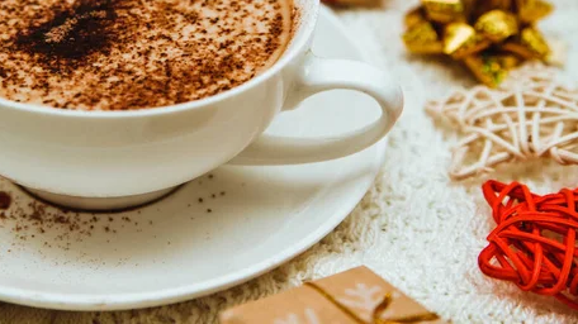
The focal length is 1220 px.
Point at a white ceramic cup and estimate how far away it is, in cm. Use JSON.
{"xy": [123, 136], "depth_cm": 25.8}
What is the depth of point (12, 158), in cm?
26.6
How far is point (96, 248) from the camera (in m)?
0.283
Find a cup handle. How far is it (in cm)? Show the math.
Pixel: (327, 146)
Opposite edges: (230, 163), (389, 76)
Size in pixels = √((389 − 230)² + (163 − 76)²) = 181 px
Actual size ≈ 4.2 cm
Distance = focal length × actual size / size in pixels = 1220 × 4.2 / 181 = 28.3 cm
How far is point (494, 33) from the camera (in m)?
0.359
